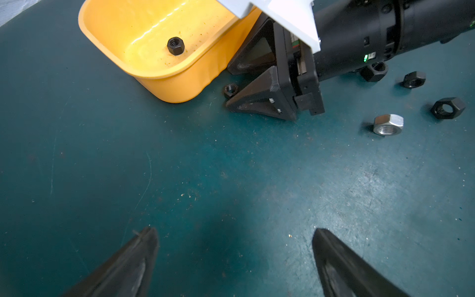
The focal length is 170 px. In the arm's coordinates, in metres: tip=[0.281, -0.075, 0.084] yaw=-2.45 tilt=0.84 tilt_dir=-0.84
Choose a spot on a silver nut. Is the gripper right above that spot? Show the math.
Silver nut: at (387, 124)
Spot straight below the gripper: (238, 227)
Error right in the image ≈ 0.158 m
Error up in the image ≈ 0.094 m
Image right, in the arm's axes = (cos(yaw), sin(yaw)) = (cos(-2.45), sin(-2.45)) = (-0.770, -0.638)
Image up, in the arm's axes = (-sin(yaw), cos(yaw)) = (0.638, -0.770)
Move = error right × image right + error up × image up = 0.158 × (-0.770, -0.638) + 0.094 × (0.638, -0.770) = (-0.062, -0.173) m
Goal = tip + move = (0.281, -0.075) + (-0.062, -0.173) = (0.219, -0.248) m
Distance to move = √((-0.062)² + (-0.173)²) = 0.184 m
Lined up (within 0.02 m)? 0.184 ≥ 0.02, so no
